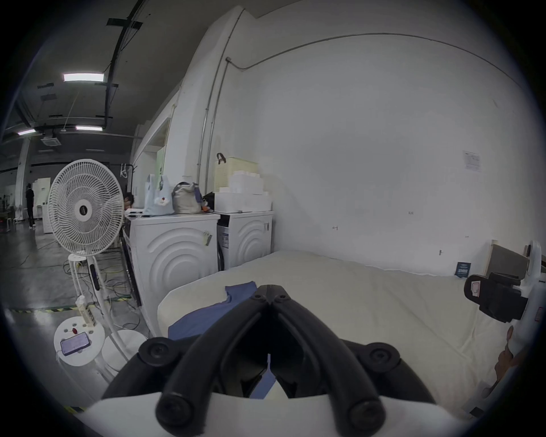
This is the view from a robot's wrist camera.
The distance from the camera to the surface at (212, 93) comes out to 5.3 feet.
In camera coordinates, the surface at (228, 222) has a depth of 3.6 feet.
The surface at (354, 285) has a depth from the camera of 2.6 feet.
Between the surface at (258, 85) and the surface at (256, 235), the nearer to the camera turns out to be the surface at (256, 235).
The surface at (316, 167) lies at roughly 4.7 feet from the camera.
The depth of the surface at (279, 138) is 5.3 feet.
